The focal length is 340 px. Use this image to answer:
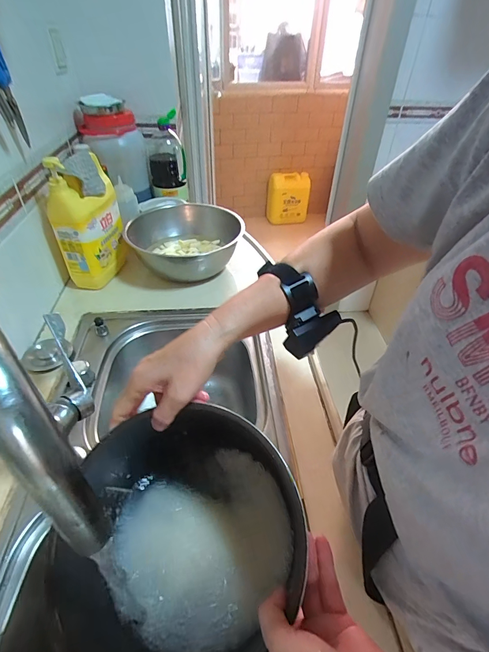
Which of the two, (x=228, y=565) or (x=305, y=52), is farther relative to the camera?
(x=305, y=52)

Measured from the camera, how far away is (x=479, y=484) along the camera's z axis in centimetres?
20.6

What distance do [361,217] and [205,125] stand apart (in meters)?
1.793

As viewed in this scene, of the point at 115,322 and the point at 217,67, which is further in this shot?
the point at 217,67

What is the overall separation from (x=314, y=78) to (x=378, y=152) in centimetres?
121.0

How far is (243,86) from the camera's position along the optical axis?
76.01 inches

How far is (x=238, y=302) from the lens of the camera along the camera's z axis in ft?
1.182

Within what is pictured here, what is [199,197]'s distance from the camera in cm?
220.2

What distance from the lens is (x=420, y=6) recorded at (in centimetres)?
108.6

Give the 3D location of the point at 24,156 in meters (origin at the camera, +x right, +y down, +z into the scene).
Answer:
(-0.393, -0.303, 0.613)

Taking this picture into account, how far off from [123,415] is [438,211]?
346 mm

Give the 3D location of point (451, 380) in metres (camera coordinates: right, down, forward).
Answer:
(0.141, 0.037, 0.234)

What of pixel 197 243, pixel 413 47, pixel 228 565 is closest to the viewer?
pixel 228 565

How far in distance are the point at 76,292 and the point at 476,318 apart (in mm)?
794

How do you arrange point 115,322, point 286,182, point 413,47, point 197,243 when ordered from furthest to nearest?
1. point 286,182
2. point 413,47
3. point 197,243
4. point 115,322

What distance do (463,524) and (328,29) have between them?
110.72 inches

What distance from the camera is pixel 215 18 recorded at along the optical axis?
2062 millimetres

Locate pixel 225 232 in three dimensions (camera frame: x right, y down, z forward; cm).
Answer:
(-5.3, -25.5, 94.0)

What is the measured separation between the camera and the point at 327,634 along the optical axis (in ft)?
0.902

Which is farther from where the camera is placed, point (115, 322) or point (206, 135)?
point (206, 135)

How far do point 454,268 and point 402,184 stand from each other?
0.359 feet

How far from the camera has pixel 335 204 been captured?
157.2 centimetres

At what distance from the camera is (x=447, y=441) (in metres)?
0.237
